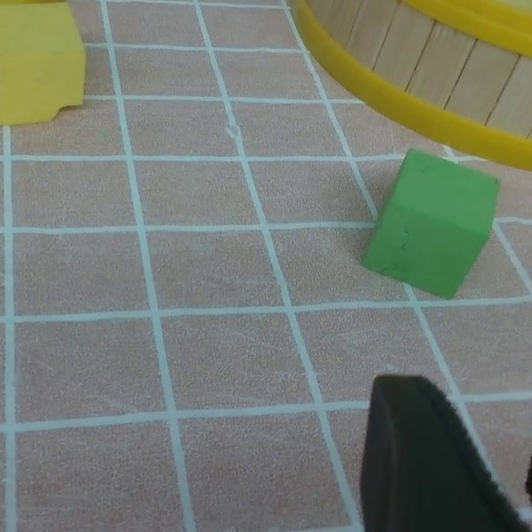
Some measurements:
grip width for the green cube at (436, 218): 0.038 meters
the green cube at (436, 218) distance from viewpoint: 0.298 meters
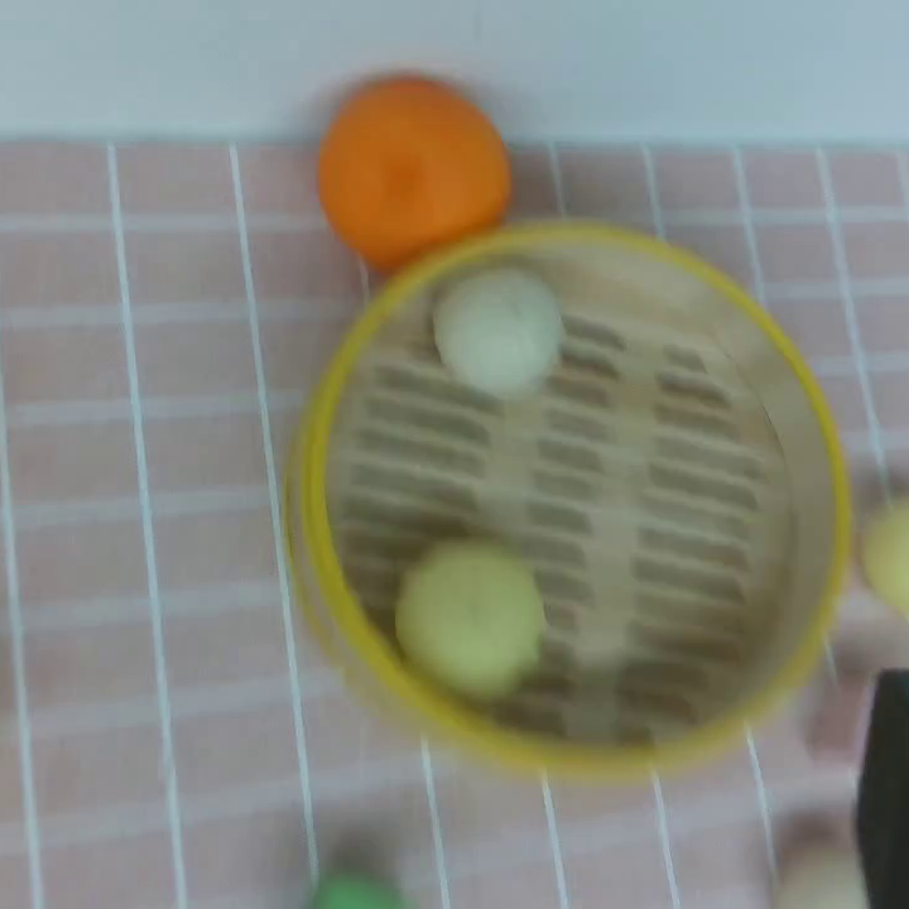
grip width for the yellow bun at (470, 614): 0.055 meters
the yellow bun at (470, 614) distance from viewpoint: 0.399 meters
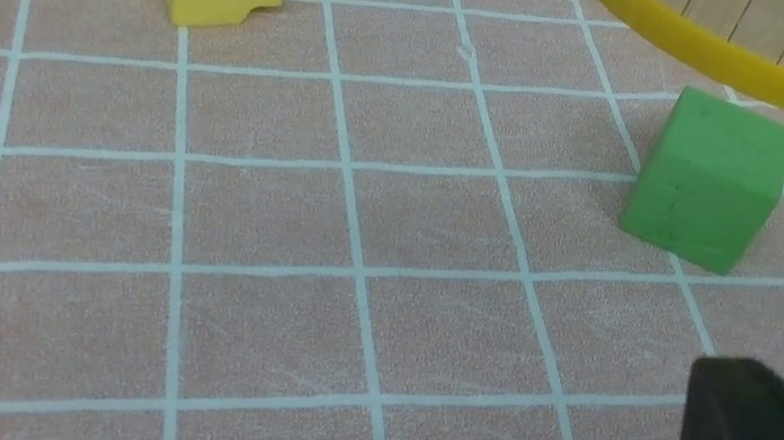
the green cube at (705, 196) distance from viewpoint: 0.303 meters
